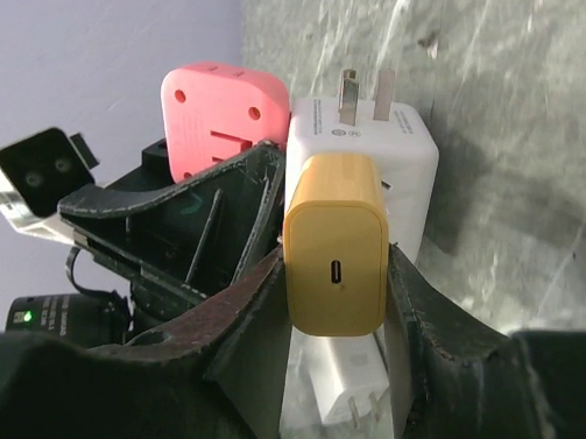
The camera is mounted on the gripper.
Counting the pink block at 220,107 and the white charger at 383,129, how many lie further right in the image than the white charger at 383,129: one or none? none
Which way would a fan aimed from the white charger at 383,129 at the pink block at 220,107 push the air, left or right as seen by the camera? left
Would the pink block at 220,107 need a longer hook than the yellow plug at 337,235 to pull it in to the camera? yes
